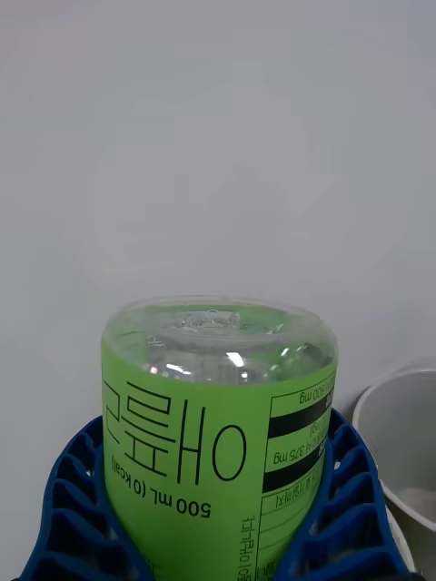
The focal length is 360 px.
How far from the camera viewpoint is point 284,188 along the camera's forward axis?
1.064ft

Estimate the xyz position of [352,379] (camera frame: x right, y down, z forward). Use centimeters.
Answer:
(15.6, 10.1, 40.9)

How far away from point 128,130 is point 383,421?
0.426m

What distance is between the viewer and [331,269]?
0.359m

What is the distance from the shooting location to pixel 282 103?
0.307m

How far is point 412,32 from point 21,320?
0.427m

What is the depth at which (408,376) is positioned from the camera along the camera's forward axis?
0.430 m

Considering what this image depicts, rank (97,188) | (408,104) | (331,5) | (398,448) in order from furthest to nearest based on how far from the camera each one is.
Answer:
1. (398,448)
2. (408,104)
3. (331,5)
4. (97,188)

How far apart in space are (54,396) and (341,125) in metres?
0.345

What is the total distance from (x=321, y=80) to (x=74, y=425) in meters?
0.367

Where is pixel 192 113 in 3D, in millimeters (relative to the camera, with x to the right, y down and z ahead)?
(-20, -145, 287)

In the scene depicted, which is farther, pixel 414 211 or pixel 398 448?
pixel 398 448

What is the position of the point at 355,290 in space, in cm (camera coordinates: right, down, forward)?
(14.6, -0.1, 37.5)

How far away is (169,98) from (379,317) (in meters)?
0.306

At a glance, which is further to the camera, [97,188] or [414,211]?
[414,211]

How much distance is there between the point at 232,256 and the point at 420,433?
35.8cm

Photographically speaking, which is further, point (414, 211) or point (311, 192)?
point (414, 211)

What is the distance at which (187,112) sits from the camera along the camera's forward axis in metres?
0.286

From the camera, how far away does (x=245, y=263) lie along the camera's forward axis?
327 mm

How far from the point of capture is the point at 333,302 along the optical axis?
370 millimetres

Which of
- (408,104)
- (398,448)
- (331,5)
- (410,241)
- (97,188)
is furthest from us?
(398,448)

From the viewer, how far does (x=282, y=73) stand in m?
0.302

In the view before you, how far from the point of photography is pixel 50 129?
0.260 meters
